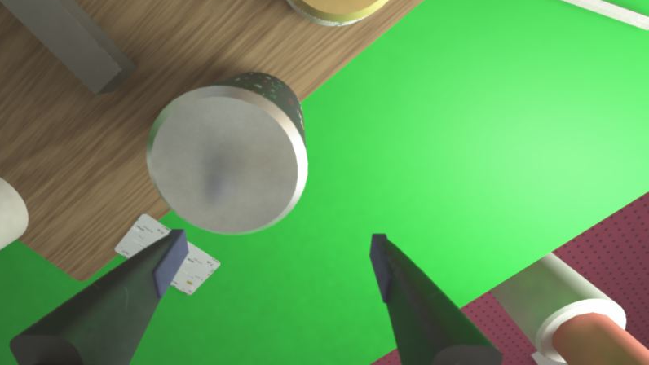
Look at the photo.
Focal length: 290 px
Question: How far to go forward till I'm level with the card?
Answer: Around 12.7 cm.

Question: To center the gripper on the can located at [231, 154], go left or right?
Answer: Left.

Question: Alignment to the block, two components please: lateral and vertical.
Answer: 14.5 cm left / 8.3 cm up.

